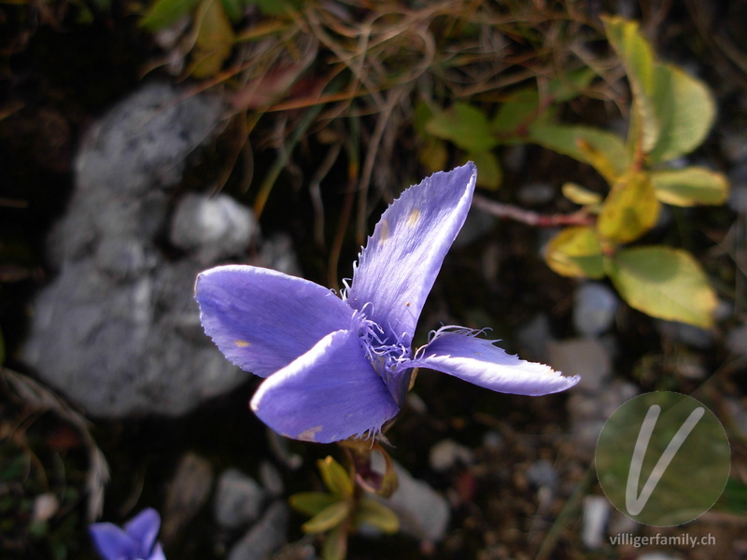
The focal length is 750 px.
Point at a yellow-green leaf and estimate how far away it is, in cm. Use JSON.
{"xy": [660, 97], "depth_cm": 12.9}
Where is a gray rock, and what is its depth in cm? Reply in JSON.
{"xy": [127, 269], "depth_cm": 12.8}
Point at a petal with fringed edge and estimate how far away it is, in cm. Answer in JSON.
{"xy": [410, 250], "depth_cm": 8.5}
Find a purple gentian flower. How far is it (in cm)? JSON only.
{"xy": [358, 328], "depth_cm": 8.7}
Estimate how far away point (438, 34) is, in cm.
14.7
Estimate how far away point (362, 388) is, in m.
0.084
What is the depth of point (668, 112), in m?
0.128
